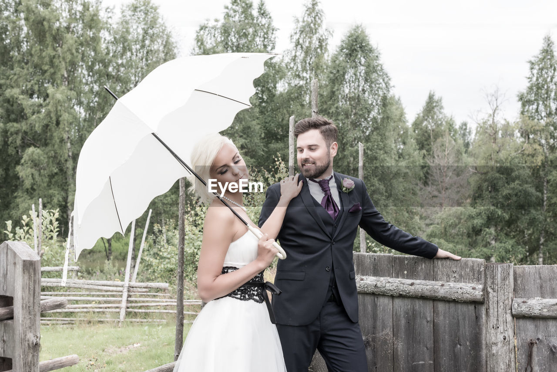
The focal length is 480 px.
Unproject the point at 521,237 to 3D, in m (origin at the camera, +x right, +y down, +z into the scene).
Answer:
(10.27, 2.18, 20.30)

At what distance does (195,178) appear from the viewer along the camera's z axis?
2459mm

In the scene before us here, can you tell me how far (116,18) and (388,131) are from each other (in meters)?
13.3

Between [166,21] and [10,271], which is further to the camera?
[166,21]

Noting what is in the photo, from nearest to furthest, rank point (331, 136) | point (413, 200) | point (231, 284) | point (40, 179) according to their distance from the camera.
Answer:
point (231, 284) → point (331, 136) → point (40, 179) → point (413, 200)

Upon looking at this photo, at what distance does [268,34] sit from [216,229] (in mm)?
21579

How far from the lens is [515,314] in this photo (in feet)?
9.98

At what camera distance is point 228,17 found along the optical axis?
73.6 ft

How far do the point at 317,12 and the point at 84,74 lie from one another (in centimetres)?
1043

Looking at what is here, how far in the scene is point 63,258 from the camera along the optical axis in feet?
40.3

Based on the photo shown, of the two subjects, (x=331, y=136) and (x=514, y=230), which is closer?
(x=331, y=136)

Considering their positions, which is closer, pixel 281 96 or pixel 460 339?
pixel 460 339

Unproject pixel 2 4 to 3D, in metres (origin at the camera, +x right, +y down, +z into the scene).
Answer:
(-11.93, -7.85, 20.83)

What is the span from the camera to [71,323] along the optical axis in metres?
9.96

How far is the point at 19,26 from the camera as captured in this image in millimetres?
20344

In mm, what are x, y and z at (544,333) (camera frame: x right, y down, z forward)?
(1656, 916, 3000)

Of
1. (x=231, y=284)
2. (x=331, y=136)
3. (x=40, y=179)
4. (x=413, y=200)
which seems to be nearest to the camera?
(x=231, y=284)

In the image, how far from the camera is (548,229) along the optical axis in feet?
64.3

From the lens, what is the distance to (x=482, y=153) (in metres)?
19.8

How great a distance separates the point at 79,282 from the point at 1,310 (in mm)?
8221

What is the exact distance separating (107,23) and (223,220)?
21.0m

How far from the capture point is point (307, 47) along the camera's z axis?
71.5ft

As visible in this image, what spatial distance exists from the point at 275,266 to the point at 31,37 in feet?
53.8
